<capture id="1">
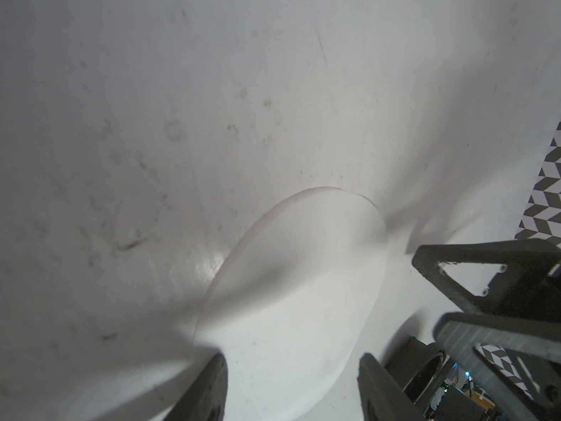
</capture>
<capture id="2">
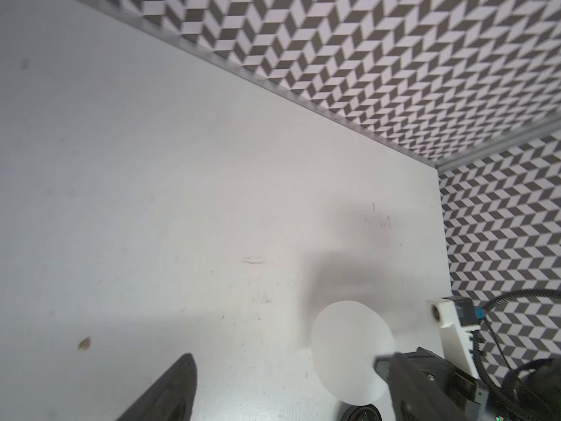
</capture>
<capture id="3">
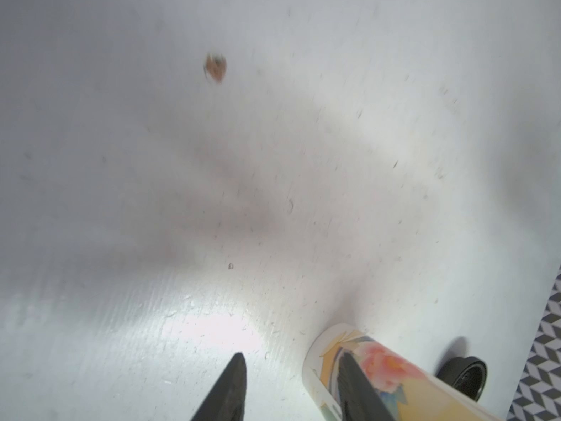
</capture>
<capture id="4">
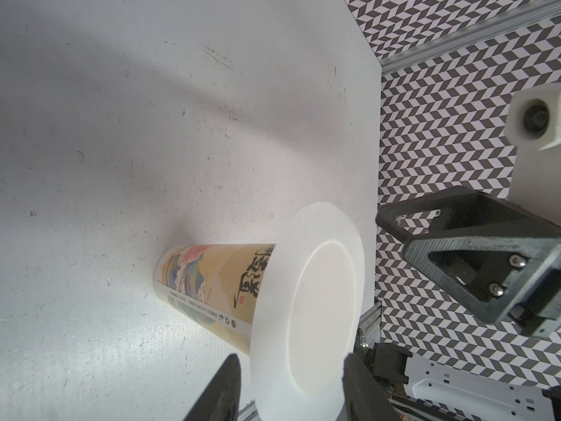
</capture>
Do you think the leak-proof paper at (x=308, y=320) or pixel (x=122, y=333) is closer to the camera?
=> the leak-proof paper at (x=308, y=320)
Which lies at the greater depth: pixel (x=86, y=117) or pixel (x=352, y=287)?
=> pixel (x=86, y=117)
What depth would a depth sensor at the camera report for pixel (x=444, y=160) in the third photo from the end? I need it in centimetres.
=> 73.5 cm
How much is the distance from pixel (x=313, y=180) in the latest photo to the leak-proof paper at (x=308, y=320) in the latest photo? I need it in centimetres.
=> 37.7 cm
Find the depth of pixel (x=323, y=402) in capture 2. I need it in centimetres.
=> 38.5 cm
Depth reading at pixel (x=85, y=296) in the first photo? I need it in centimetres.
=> 6.0 cm
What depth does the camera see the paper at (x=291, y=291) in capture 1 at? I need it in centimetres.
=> 10.8 cm
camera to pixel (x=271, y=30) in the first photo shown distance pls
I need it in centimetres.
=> 7.0 cm
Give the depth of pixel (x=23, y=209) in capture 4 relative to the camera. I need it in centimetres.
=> 16.6 cm
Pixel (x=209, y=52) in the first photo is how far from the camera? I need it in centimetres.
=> 6.2 cm
